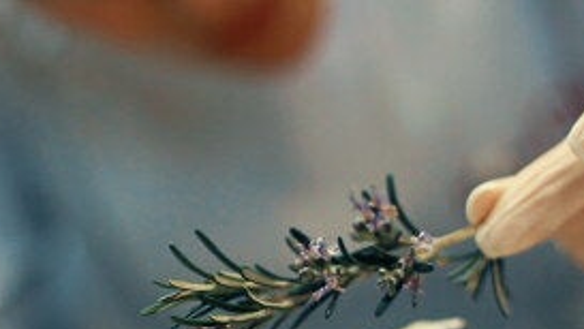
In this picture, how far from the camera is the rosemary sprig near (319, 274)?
It's about 53 cm away.
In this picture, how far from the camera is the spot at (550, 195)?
It's about 53 cm away.
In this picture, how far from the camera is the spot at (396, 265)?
It's about 54 cm away.
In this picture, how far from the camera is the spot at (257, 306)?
It's about 54 cm away.
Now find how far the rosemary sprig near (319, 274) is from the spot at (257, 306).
Estimated: 2 cm.
